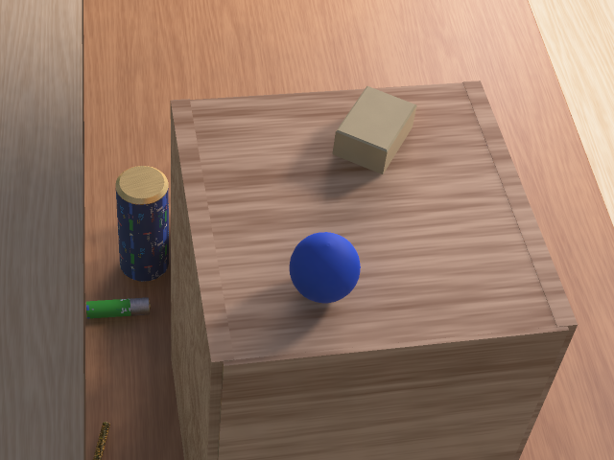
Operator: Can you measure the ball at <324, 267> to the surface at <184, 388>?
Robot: 12.5 inches
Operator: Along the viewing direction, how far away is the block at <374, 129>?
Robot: 35.9 inches
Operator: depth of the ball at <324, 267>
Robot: 31.5 inches
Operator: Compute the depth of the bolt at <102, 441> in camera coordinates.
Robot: 45.2 inches
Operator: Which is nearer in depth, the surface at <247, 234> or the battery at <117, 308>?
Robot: the surface at <247, 234>
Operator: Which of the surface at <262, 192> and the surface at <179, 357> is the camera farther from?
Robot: the surface at <179, 357>
